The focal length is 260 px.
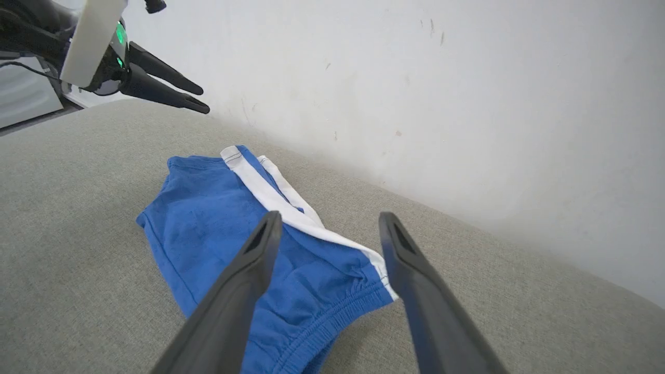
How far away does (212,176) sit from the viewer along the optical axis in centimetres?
32.6

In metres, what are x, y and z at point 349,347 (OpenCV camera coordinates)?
(0.015, 0.130, 0.204)

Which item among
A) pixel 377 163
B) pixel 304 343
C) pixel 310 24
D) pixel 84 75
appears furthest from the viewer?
pixel 377 163

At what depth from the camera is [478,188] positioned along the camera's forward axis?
0.410 m

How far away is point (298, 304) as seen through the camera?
0.601ft

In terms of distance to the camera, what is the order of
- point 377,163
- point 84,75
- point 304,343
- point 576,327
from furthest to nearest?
1. point 377,163
2. point 576,327
3. point 84,75
4. point 304,343

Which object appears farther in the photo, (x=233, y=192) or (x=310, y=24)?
(x=310, y=24)

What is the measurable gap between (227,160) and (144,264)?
0.519ft

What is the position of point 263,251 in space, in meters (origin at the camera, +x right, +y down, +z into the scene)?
(-0.023, 0.022, 0.086)

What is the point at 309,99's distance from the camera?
19.15 inches

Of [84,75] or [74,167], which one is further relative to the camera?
[74,167]

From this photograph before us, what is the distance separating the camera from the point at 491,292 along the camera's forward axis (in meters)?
0.259

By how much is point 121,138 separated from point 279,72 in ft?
0.950

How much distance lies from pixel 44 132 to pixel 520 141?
735 millimetres

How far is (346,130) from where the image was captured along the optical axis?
19.06 inches

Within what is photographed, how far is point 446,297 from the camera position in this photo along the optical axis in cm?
6.5

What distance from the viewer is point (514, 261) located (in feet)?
0.983

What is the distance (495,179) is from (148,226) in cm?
45.4

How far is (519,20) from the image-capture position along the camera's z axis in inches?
10.72

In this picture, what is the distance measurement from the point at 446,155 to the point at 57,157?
582 millimetres

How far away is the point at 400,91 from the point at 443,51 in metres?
0.079

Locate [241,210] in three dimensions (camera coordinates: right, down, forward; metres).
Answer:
(-0.097, 0.027, 0.278)
